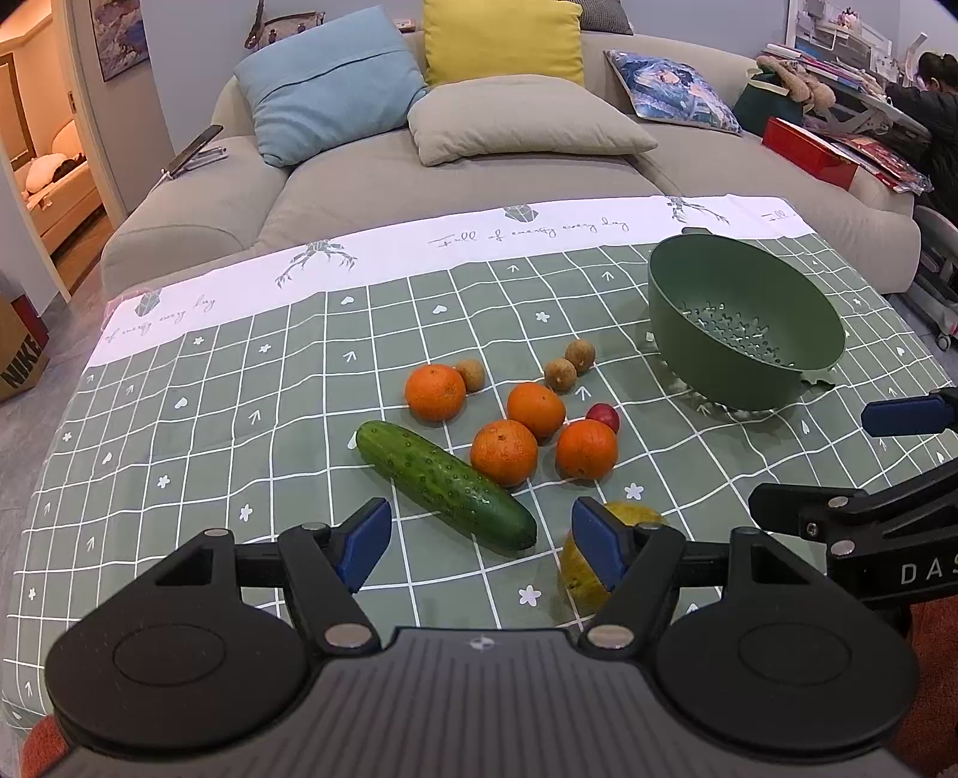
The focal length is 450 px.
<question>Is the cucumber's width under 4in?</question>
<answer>yes</answer>
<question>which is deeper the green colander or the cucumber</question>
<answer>green colander</answer>
